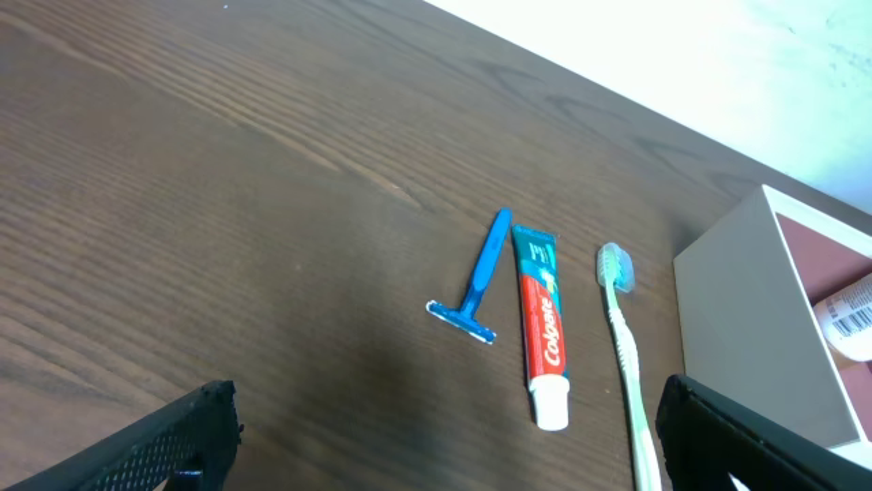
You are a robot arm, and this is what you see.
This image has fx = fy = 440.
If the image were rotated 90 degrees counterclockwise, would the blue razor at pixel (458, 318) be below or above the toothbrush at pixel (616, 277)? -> below
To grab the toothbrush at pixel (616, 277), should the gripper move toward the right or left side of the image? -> right
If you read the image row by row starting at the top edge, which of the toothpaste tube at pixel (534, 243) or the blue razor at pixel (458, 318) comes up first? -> the toothpaste tube
